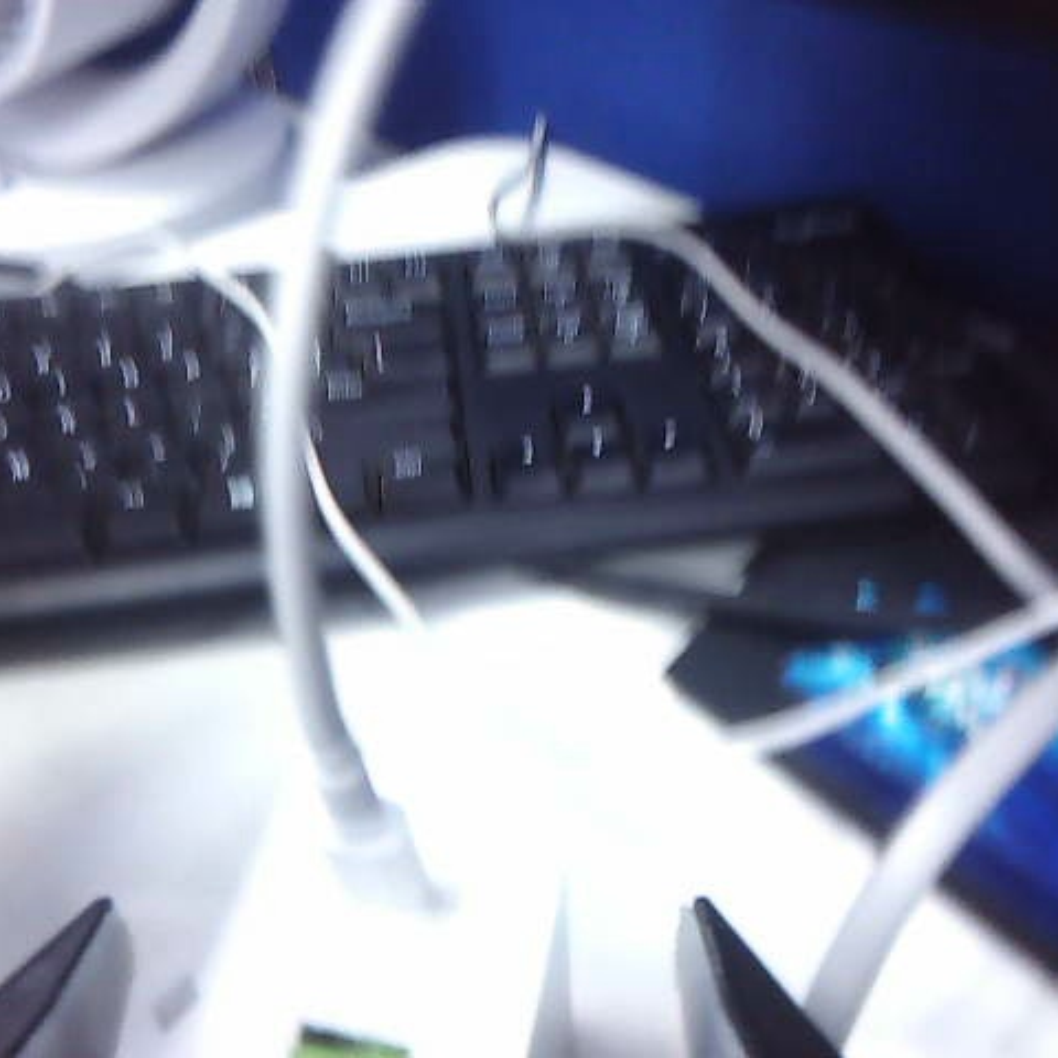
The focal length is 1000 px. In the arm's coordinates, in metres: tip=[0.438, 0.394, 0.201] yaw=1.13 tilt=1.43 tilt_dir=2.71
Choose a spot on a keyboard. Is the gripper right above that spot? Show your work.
Keyboard: at (333, 422)
Going straight down, the gripper lands at: (416, 980)
Offset right in the image ≈ -0.045 m
Offset up in the image ≈ 0.184 m
Image right, in the arm's axes = (cos(yaw), sin(yaw)) = (cos(1.13), sin(1.13)) = (0.427, 0.904)
Image up, in the arm's axes = (-sin(yaw), cos(yaw)) = (-0.904, 0.427)
Move = offset right × image right + offset up × image up = -0.045 × (0.427, 0.904) + 0.184 × (-0.904, 0.427) = (-0.186, 0.038) m
New position = tip + move = (0.438, 0.394) + (-0.186, 0.038) = (0.252, 0.432) m
Length of the move = √((-0.186)² + 0.038²) = 0.190 m
Lined up (within 0.02 m)? 0.190 ≥ 0.02, so no
